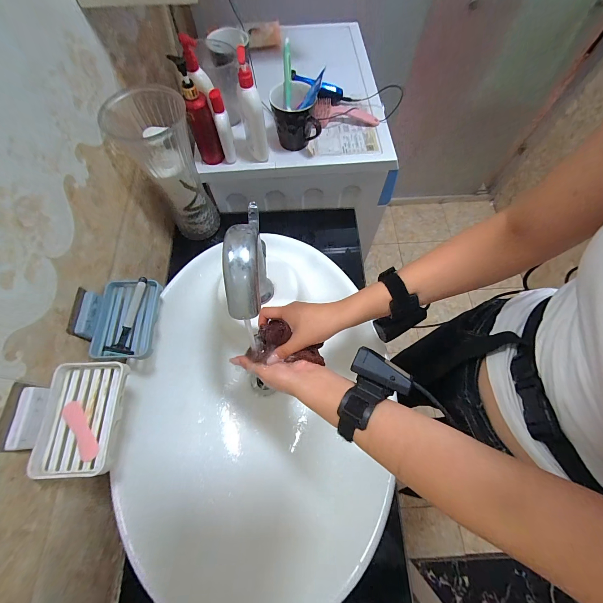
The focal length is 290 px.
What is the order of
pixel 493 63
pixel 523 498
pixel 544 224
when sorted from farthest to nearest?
pixel 493 63, pixel 544 224, pixel 523 498

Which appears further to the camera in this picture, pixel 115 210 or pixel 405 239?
pixel 405 239

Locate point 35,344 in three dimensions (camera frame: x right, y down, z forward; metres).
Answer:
(-0.318, 0.052, 0.341)

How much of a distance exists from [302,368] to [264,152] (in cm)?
50.4

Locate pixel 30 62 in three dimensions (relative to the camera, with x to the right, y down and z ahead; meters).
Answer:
(-0.337, -0.297, 0.355)

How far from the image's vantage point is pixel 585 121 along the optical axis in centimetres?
111.4

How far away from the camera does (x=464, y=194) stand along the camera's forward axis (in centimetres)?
162.5

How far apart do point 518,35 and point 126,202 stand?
4.835ft

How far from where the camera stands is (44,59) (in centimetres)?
37.7

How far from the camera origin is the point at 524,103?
1276 mm

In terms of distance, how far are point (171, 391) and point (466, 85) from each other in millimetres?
1591

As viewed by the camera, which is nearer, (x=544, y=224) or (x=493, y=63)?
(x=544, y=224)

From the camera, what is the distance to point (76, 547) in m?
0.381

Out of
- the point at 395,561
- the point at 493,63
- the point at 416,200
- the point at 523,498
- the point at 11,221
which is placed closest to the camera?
the point at 523,498

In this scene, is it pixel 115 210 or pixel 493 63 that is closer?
pixel 115 210

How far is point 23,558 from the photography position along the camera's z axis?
314 mm

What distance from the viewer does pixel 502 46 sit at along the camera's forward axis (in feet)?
3.542

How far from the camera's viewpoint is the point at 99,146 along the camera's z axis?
47.1cm

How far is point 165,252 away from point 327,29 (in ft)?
2.695

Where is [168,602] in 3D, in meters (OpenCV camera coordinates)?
(-0.162, 0.365, 0.346)

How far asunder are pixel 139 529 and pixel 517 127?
194.6cm

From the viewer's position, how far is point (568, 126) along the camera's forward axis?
47.34 inches

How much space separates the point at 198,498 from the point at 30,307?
0.357 meters
